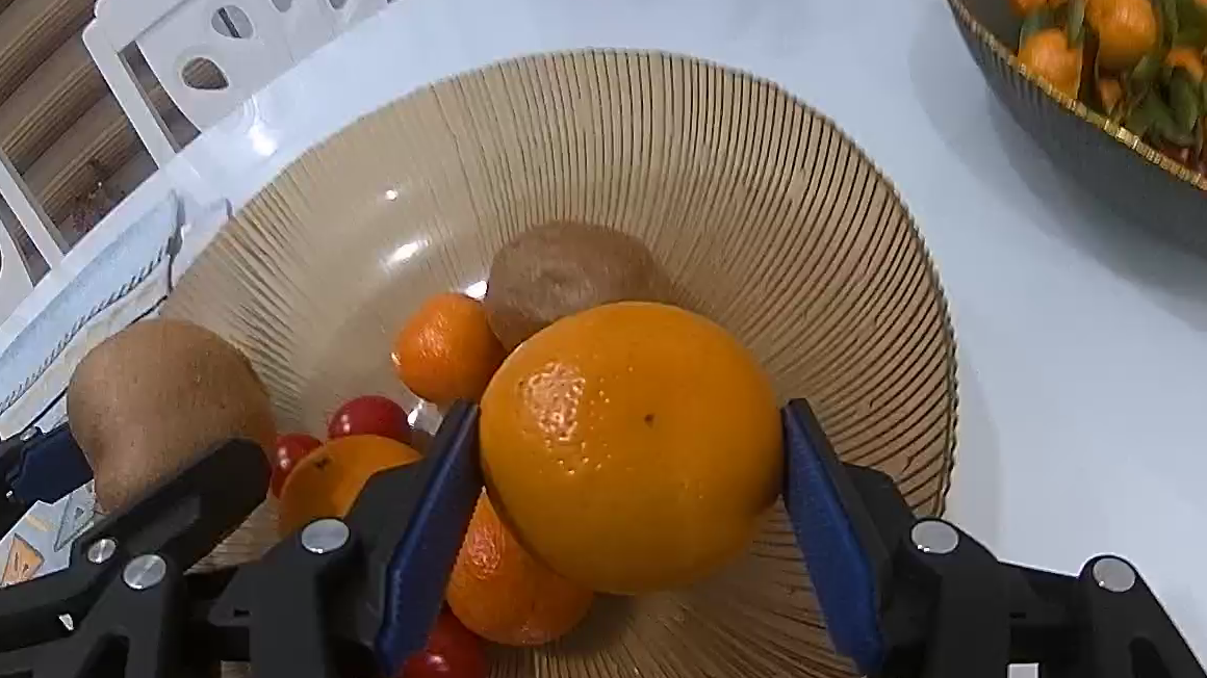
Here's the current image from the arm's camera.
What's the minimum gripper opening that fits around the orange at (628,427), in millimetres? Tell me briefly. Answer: The real width of the orange at (628,427) is roughly 52mm.
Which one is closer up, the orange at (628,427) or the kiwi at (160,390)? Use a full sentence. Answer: Of the orange at (628,427) and the kiwi at (160,390), the shallower in depth is the orange.
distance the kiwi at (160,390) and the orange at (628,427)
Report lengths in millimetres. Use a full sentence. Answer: A straight line from the kiwi at (160,390) to the orange at (628,427) would be 115mm long.
